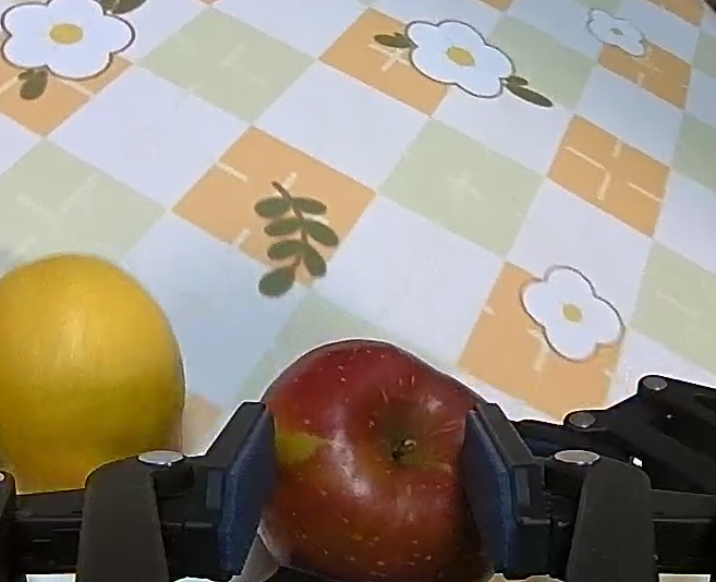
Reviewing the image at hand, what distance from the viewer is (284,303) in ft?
0.878

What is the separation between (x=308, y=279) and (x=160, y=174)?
6.5cm

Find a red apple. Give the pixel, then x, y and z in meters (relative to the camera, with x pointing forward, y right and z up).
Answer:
[377,471], at (0.153, 0.004, -0.034)

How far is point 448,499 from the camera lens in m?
0.152

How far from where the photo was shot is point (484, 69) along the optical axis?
14.72 inches

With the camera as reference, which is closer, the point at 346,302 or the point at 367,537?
the point at 367,537

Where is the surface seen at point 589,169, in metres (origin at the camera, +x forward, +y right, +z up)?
(0.354, 0.104, 0.054)

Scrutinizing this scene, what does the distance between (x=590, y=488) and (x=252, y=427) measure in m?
0.062

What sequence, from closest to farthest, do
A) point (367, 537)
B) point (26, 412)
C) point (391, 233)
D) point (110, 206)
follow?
1. point (367, 537)
2. point (26, 412)
3. point (110, 206)
4. point (391, 233)

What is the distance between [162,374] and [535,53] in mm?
279

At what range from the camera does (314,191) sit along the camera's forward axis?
299 mm

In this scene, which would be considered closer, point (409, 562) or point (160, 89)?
point (409, 562)

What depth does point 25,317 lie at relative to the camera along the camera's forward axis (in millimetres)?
183

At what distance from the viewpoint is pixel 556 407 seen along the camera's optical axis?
0.901 ft

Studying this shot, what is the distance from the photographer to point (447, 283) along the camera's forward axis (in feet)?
0.957

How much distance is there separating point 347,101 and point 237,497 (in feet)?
0.798

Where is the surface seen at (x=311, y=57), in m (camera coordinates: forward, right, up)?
(0.342, -0.020, 0.101)

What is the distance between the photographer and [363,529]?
0.491ft
